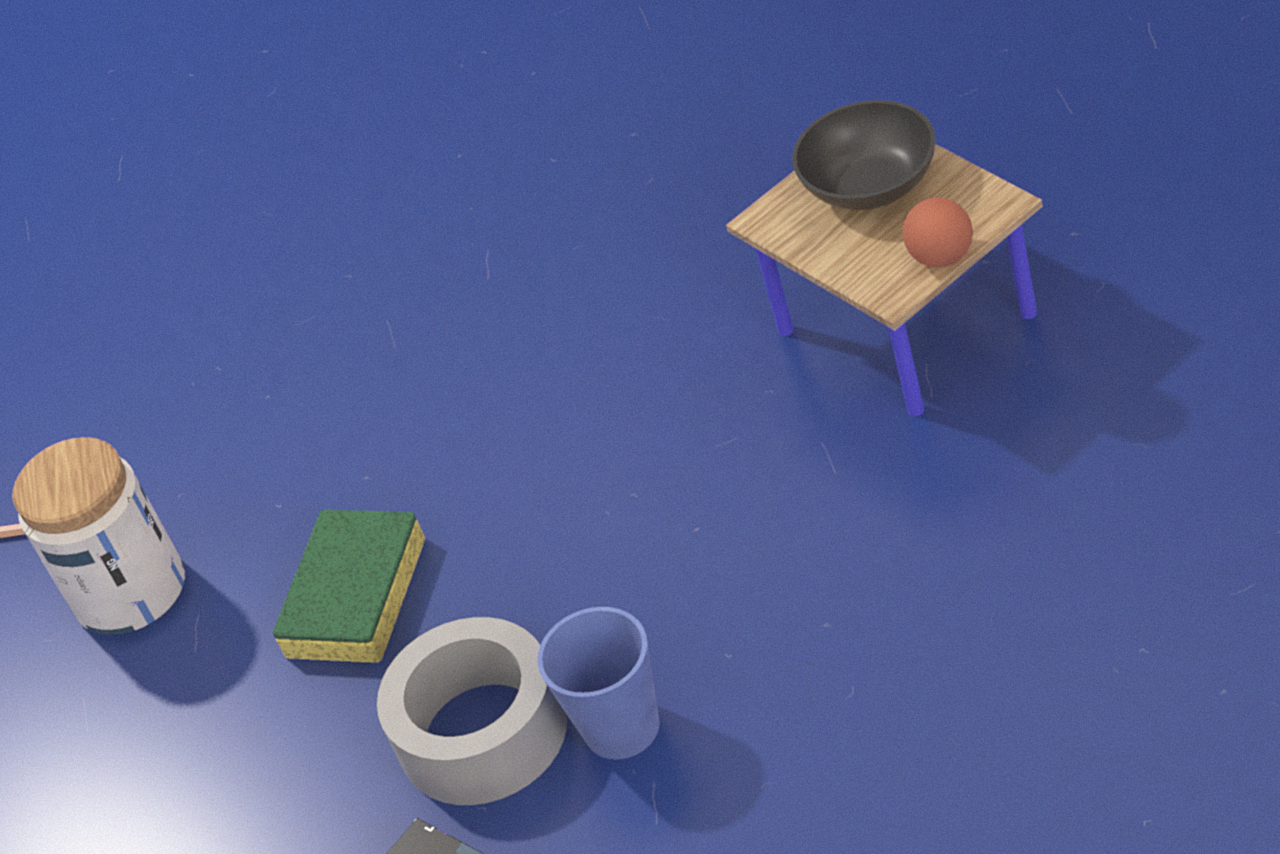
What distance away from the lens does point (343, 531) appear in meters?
1.826

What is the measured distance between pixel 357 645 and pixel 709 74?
1.940 feet

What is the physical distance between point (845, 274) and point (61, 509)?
0.534m

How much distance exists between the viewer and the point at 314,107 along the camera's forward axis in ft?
7.210

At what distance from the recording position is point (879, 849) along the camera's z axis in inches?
62.52

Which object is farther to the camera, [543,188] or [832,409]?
[543,188]

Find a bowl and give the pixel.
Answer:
(864, 154)

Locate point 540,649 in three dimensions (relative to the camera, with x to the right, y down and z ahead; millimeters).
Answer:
(-60, 135, 1648)

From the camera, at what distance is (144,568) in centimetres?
181.3

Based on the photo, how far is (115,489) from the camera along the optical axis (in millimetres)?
1774

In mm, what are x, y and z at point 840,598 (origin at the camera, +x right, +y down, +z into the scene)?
(127, 109, 1723)

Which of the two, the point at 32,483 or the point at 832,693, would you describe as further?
the point at 32,483

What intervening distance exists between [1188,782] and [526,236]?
70.3 centimetres

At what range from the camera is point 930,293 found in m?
1.742

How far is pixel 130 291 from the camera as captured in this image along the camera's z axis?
2.093m

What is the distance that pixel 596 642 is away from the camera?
5.495 ft

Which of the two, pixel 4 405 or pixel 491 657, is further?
pixel 4 405

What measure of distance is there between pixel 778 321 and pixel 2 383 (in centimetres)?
60.5

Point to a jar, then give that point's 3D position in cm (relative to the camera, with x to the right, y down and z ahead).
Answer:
[98,536], at (-35.4, 7.2, 177.4)
